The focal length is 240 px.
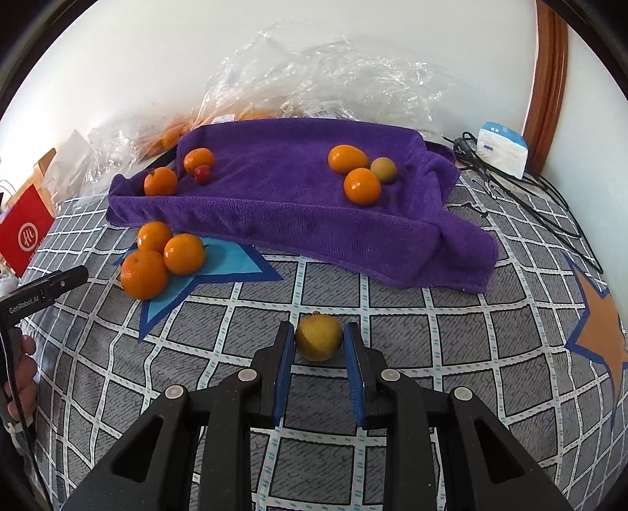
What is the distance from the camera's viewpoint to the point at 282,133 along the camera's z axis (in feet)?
0.978

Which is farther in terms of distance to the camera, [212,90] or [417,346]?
[212,90]

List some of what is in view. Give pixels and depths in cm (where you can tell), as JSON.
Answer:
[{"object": "small red fruit", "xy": [202, 173], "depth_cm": 23.1}, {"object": "small yellow-brown fruit", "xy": [318, 339], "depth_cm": 11.3}, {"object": "grey checked cloth", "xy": [451, 354], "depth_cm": 12.0}, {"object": "purple towel", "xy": [274, 201]}]

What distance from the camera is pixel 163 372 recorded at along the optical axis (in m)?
0.115

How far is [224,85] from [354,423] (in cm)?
51.0

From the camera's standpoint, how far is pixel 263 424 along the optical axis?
6.4cm

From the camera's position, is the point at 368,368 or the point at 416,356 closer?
the point at 368,368

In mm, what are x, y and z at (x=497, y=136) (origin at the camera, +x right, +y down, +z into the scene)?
(273, -200, 253)

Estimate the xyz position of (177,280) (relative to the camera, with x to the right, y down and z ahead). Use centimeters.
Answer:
(-10.9, 1.0, 16.5)

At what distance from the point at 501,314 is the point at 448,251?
0.197ft

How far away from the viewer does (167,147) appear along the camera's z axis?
14.11 inches

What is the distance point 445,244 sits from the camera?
13.7 cm

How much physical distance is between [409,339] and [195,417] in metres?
0.116

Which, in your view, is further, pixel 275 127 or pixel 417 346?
pixel 275 127

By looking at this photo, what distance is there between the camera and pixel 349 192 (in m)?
0.196

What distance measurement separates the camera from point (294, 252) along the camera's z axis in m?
0.174

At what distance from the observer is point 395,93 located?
30.3 centimetres

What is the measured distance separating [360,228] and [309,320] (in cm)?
6.5
